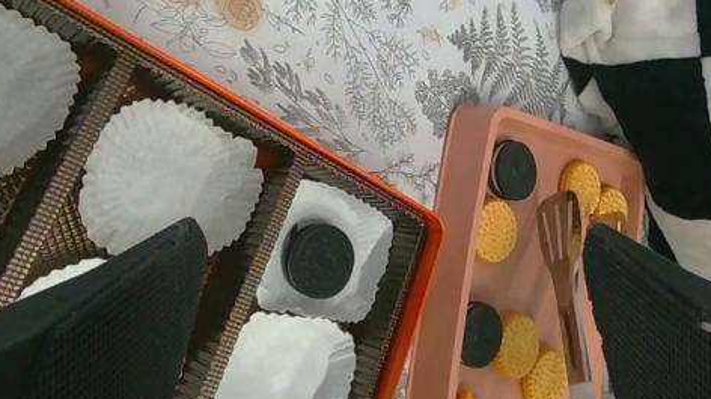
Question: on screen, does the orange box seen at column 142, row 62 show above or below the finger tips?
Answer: The orange box seen at column 142, row 62 appears above the finger tips in the image.

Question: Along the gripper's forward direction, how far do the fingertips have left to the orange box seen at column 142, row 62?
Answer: 143 mm more.

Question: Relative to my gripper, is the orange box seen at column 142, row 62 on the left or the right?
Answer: Left, no doubt.

